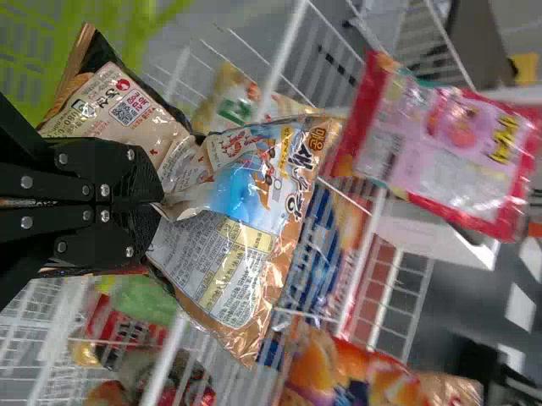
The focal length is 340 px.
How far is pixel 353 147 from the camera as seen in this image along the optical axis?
40.3 centimetres

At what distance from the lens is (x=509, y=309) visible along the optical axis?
4.721 metres

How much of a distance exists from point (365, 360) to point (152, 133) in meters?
0.337

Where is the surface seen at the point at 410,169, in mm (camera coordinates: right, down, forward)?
(157, -37, 387)

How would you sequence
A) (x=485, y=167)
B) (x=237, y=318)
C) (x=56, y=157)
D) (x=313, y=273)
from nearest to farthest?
(x=56, y=157)
(x=237, y=318)
(x=485, y=167)
(x=313, y=273)

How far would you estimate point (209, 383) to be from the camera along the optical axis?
54.0 centimetres

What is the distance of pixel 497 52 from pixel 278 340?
138.3 centimetres

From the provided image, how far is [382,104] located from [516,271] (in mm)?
5733

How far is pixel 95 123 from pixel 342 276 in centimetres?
38.1

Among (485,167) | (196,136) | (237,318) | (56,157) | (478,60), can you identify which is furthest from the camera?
(478,60)

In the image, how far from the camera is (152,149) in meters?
0.194

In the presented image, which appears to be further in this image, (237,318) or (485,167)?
(485,167)

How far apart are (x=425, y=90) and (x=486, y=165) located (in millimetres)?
113

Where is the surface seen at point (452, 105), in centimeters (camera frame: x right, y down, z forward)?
(21.1, -11.4, 39.3)

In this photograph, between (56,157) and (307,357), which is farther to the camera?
(307,357)

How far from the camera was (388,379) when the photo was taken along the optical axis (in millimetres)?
358

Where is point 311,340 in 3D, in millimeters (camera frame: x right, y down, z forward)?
(44, 168, 398)

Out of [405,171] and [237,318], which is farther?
[405,171]

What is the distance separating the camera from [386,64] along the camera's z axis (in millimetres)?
412

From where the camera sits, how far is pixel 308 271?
0.468m

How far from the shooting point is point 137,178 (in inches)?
6.10

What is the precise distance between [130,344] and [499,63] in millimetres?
1530

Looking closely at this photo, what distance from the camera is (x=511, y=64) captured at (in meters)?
1.429
